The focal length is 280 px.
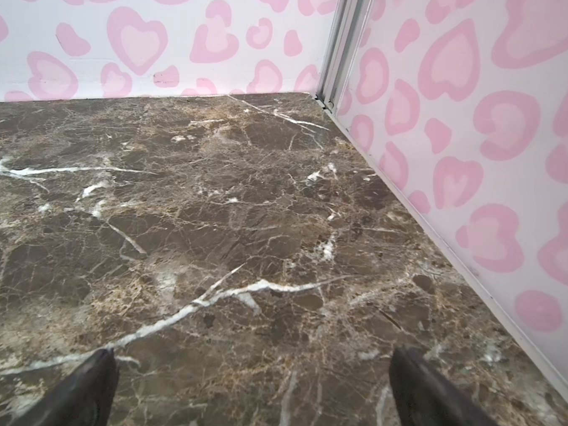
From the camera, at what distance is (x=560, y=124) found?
252 mm

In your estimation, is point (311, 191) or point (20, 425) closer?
point (20, 425)

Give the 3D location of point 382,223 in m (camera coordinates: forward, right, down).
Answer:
(0.281, 0.091, 0.009)

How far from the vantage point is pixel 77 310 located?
0.173m

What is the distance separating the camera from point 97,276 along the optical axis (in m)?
0.190

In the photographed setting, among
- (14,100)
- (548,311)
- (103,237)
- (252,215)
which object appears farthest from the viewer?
(14,100)

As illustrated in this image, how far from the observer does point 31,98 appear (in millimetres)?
327

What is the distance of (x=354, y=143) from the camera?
1.221 ft

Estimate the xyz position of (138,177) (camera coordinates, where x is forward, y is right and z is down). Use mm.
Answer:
(260, -143, -32)

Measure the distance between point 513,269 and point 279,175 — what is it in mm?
239

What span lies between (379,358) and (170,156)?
251 millimetres

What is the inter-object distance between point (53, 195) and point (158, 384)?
0.183 m

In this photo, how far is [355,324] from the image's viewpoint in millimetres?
209

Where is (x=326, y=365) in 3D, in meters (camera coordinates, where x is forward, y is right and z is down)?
(0.186, 0.026, 0.090)

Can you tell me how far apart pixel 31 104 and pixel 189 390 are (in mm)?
363

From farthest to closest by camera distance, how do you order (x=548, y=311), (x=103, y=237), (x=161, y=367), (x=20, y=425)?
(x=548, y=311)
(x=103, y=237)
(x=161, y=367)
(x=20, y=425)

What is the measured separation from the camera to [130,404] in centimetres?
14.9

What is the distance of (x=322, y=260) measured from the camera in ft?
0.786

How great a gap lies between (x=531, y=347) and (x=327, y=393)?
6.26 inches

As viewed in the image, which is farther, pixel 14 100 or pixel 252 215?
pixel 14 100

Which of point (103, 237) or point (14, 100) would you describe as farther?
point (14, 100)

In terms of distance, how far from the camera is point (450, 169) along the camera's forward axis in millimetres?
340

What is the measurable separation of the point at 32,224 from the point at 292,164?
0.804 feet
